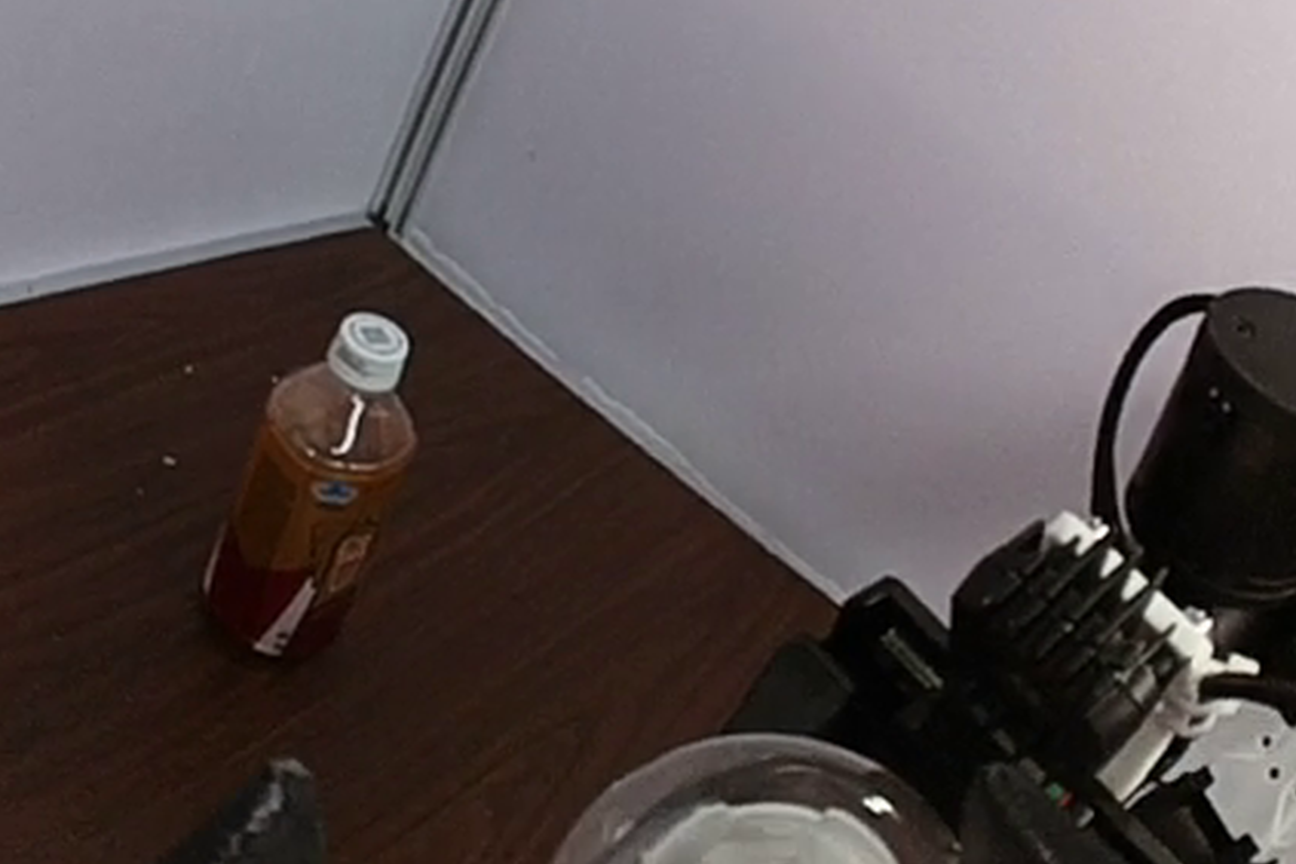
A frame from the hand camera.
1. Suppose the bottle at pixel (335, 442) gets flicked horizontally so it crosses the whole picture before leaving. Does it go left or right?
right
2. Sliding the bottle at pixel (335, 442) straight sideways out of the frame, which way is the longer trip, right or left?
right
